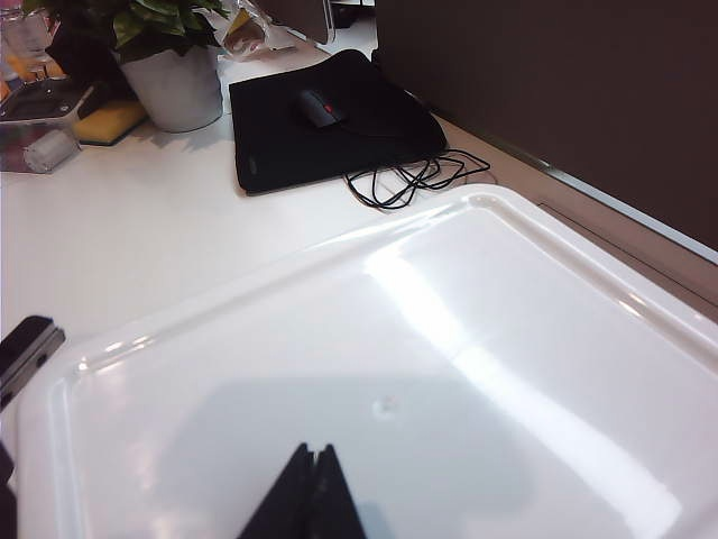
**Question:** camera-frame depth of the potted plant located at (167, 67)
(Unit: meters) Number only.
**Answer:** 0.691

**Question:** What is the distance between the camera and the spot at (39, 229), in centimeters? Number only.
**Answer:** 63.4

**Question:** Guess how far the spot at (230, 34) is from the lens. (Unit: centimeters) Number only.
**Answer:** 94.7

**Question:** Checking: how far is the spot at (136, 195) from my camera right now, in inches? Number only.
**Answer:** 26.0

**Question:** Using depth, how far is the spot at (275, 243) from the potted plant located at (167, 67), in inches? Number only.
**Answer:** 12.6

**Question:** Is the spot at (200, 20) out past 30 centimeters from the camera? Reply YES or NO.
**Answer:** YES.

